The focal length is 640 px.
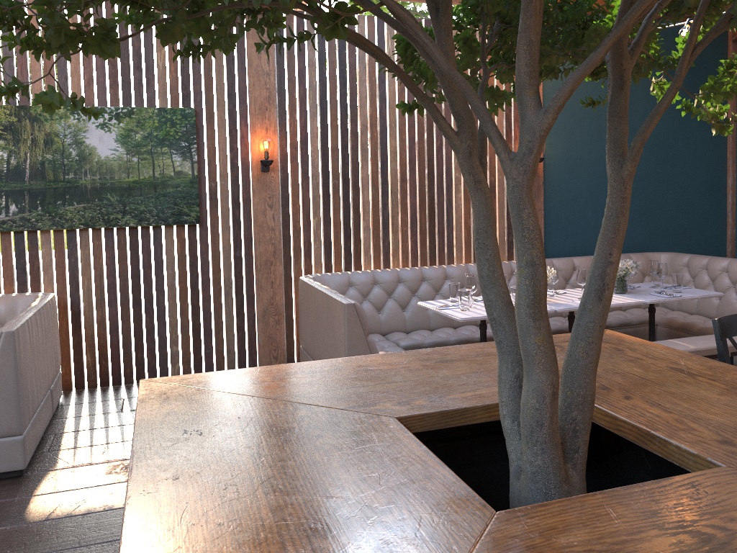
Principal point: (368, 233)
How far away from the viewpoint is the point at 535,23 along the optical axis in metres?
1.20

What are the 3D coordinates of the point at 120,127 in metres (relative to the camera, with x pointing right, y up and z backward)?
(-2.05, 0.88, -5.26)

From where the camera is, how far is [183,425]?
159 centimetres

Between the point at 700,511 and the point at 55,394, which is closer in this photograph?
the point at 700,511

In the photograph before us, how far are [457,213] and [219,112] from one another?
2461 millimetres

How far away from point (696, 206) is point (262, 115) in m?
5.03

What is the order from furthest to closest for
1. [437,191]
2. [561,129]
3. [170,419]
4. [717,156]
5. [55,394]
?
[717,156], [561,129], [437,191], [55,394], [170,419]

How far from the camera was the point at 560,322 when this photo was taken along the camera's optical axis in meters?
6.02

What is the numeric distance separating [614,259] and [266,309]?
462cm

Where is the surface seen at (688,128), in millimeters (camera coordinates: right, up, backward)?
(3619, 1187, -7203)

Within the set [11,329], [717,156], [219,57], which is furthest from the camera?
[717,156]

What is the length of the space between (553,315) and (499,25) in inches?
189

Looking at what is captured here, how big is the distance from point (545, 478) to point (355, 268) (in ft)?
15.4

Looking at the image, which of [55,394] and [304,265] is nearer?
[55,394]

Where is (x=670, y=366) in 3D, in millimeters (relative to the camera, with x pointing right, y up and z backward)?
(952, -418, -2007)

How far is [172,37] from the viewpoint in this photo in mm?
1508

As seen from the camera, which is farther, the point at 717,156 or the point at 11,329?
the point at 717,156

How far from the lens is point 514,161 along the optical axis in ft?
4.17

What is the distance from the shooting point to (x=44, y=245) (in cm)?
519

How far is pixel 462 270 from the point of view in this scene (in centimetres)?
614

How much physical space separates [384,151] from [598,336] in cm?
475

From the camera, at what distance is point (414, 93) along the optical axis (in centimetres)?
149

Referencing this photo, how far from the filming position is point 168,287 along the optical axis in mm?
5504
